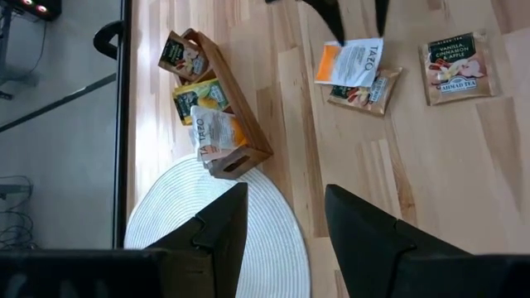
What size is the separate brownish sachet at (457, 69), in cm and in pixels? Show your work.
Actual size ≈ 7.4 cm
Opposite edges: (453, 37), (462, 99)
Size in pixels = √((462 − 453)² + (99 − 37)²) = 63 px
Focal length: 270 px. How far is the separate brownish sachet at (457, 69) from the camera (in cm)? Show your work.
Distance from the camera = focal length × actual size ÷ size in pixels = 270 × 7.4 ÷ 63 = 31.7 cm
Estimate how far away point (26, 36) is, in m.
3.06
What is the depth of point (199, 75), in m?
0.44
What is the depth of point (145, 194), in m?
0.52
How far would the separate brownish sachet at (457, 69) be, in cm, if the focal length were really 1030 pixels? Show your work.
Distance from the camera = focal length × actual size ÷ size in pixels = 1030 × 7.4 ÷ 63 = 121.0 cm
